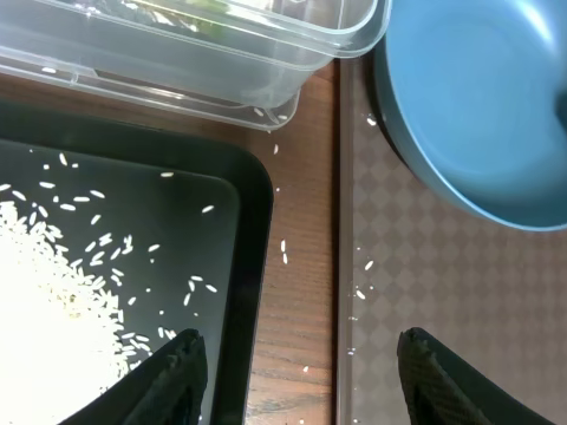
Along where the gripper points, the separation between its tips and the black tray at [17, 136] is 5 inches.
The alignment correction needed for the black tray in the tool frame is 6 inches left and 1 inch up.
